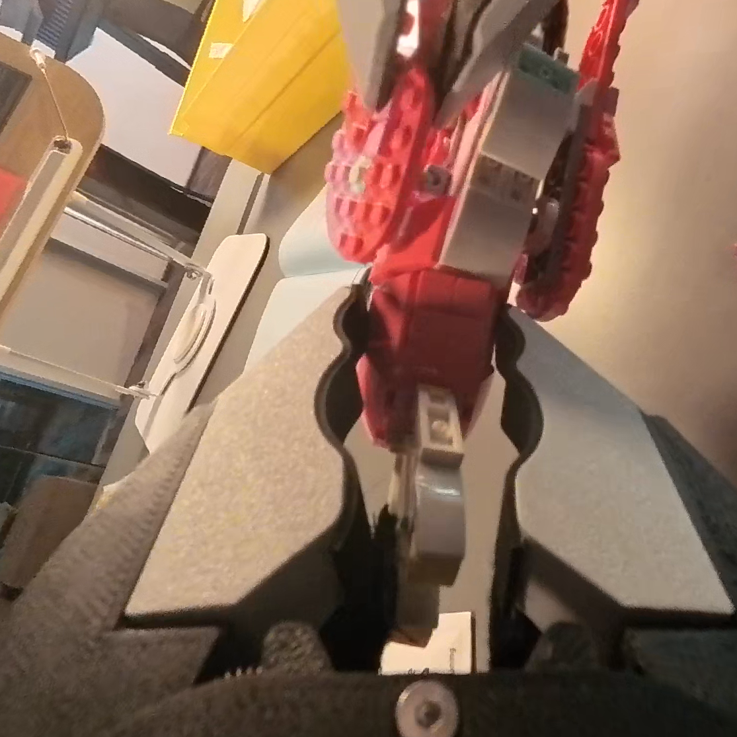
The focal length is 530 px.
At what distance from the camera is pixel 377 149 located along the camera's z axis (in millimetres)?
114

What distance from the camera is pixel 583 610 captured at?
0.064 meters

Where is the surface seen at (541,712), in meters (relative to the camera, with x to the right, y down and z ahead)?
(0.017, 0.033, 0.050)

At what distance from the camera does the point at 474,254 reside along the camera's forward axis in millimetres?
114

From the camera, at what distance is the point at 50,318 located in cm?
392.2

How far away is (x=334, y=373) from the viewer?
0.341 feet

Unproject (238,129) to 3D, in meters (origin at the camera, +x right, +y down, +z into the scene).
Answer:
(-0.118, -0.232, 0.528)

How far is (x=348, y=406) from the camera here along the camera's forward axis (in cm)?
10.7

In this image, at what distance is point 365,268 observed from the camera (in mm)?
323

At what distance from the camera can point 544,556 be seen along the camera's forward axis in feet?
0.222

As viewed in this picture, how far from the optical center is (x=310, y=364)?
0.107 meters

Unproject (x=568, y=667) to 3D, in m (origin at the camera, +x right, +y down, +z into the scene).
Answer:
(0.022, 0.032, 0.056)
